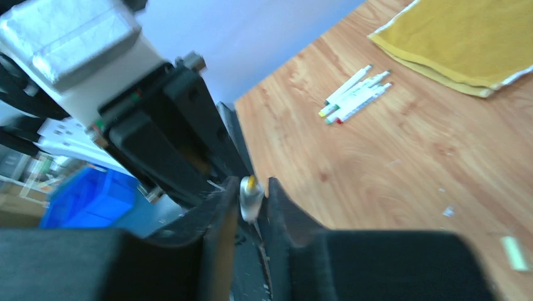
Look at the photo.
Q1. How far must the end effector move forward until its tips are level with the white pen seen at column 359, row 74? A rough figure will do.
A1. Around 13 in to go.

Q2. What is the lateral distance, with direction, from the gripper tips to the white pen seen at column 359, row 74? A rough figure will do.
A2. Maybe 7 in to the right.

